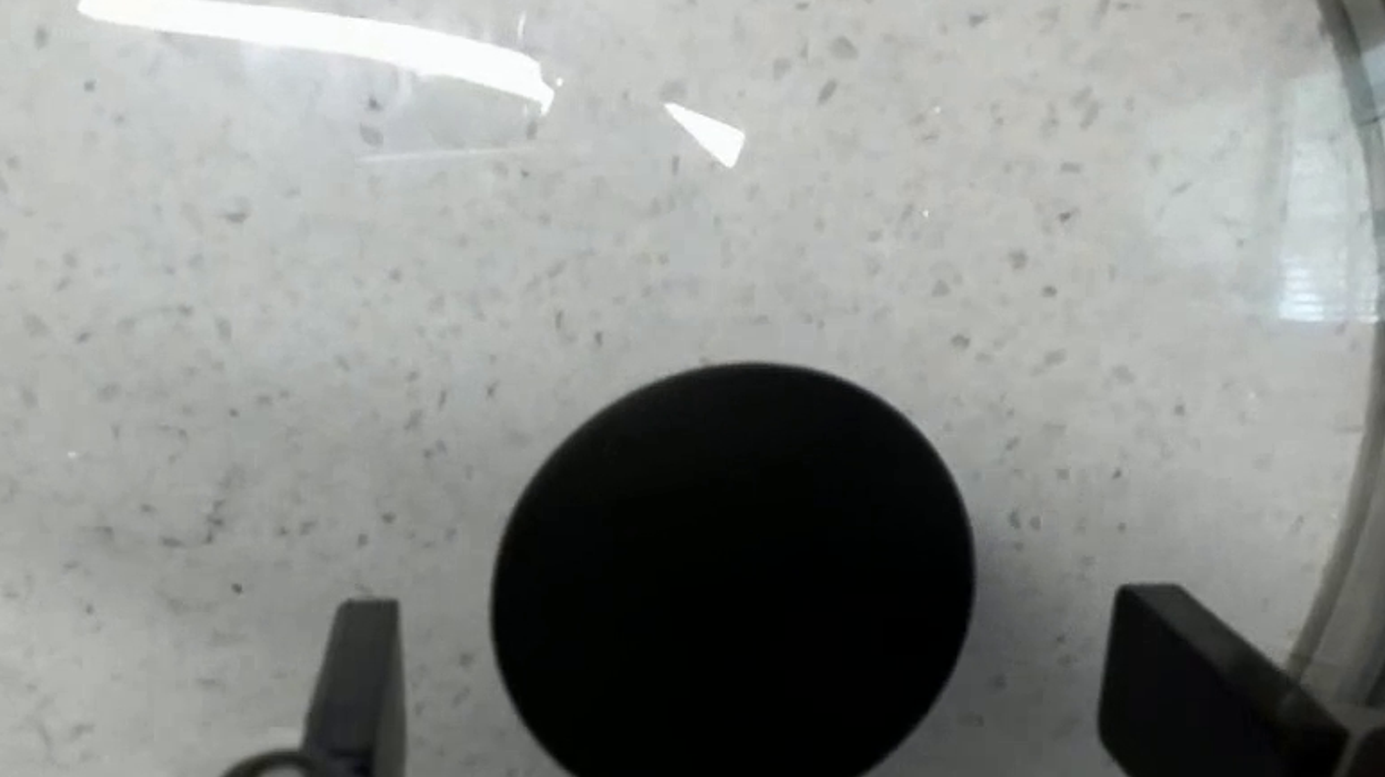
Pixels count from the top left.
> How wide does the hand have to open to take the knob in mm?
57 mm.
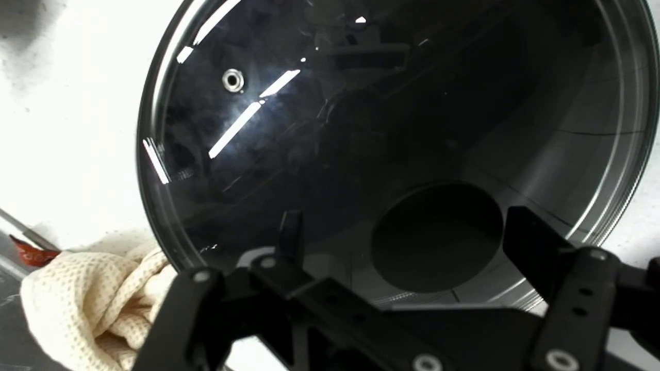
> How wide does the hand have to open to take the round black lid knob in mm?
57 mm.
